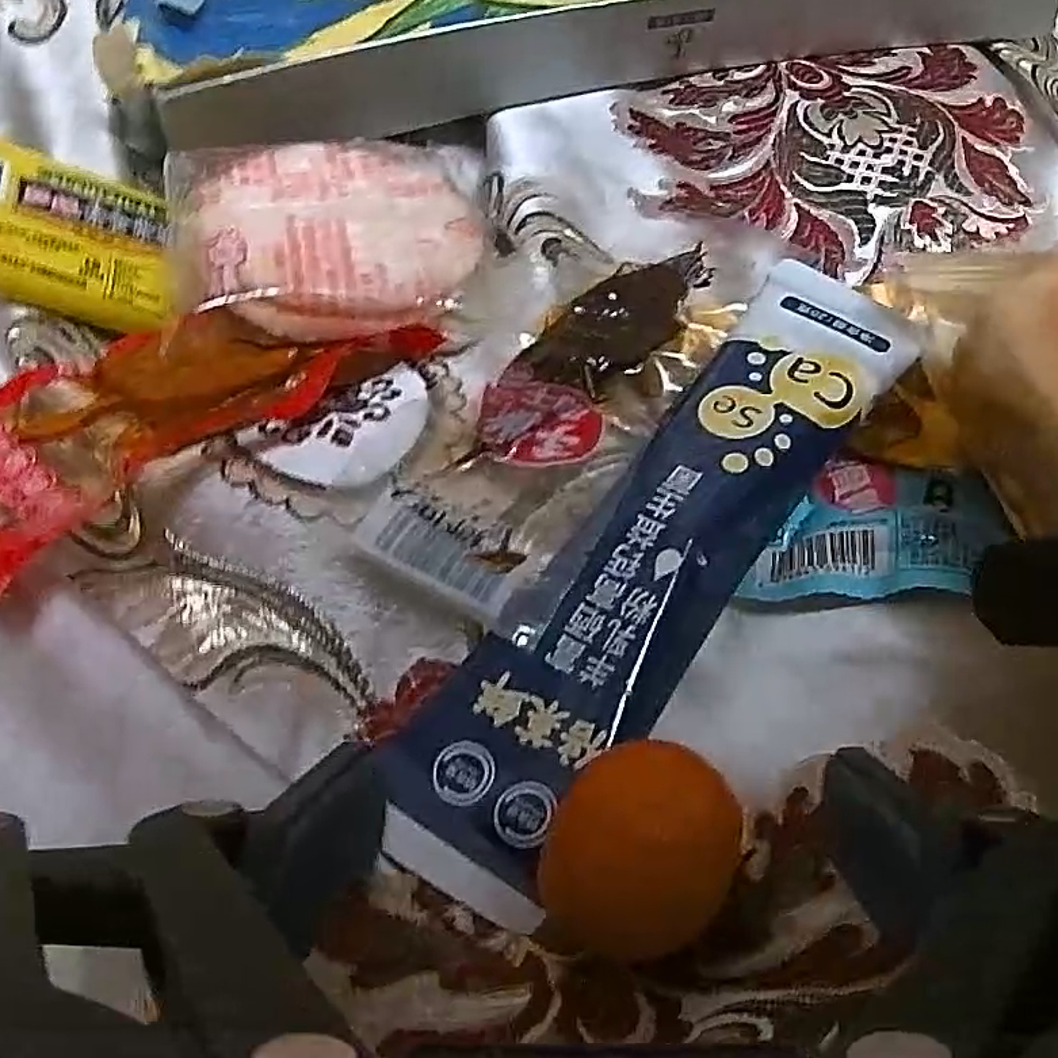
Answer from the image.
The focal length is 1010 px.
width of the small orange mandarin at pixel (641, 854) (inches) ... 1.1
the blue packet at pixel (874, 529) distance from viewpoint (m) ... 0.221
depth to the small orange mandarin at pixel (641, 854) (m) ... 0.145
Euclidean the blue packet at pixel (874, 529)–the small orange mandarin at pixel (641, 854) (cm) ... 10.5
